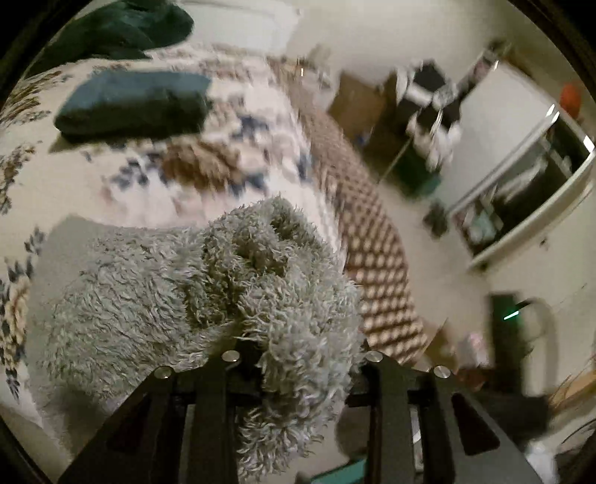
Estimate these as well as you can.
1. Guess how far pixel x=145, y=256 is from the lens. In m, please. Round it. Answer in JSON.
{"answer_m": 0.2}
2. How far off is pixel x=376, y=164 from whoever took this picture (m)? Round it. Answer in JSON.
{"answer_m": 2.2}
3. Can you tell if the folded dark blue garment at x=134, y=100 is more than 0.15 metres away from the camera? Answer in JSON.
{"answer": true}
